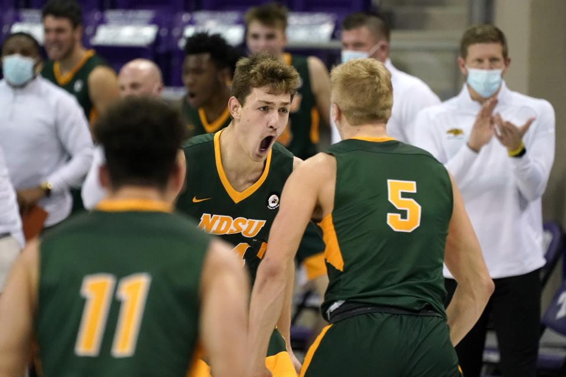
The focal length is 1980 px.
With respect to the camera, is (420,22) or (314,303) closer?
(314,303)

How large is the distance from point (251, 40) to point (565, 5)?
3133mm

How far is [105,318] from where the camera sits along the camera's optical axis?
4605 mm

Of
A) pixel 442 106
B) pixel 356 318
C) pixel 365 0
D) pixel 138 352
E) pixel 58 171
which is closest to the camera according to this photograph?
pixel 138 352

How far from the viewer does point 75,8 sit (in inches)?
632

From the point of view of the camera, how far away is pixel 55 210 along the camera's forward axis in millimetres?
13633

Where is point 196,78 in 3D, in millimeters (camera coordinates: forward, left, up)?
(12859, 560, 713)

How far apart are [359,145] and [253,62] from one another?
118 cm

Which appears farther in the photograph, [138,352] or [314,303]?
[314,303]

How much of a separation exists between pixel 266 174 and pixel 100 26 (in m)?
11.8

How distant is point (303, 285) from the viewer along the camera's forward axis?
610 inches

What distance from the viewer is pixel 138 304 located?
4.59 metres

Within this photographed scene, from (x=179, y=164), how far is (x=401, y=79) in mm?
7514

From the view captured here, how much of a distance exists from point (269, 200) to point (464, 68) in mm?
3290

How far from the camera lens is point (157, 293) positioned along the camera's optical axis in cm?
461

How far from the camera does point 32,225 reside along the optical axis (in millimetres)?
13164

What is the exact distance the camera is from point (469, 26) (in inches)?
664

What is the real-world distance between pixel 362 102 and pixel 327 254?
0.57m

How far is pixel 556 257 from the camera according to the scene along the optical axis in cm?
1363

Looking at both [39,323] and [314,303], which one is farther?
[314,303]

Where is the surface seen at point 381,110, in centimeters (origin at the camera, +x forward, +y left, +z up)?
(721, -36, 28)

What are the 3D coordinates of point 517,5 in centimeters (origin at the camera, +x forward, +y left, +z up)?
(1603, -190, 148)

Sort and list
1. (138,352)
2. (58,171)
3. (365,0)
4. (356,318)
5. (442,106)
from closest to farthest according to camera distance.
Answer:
(138,352)
(356,318)
(442,106)
(58,171)
(365,0)
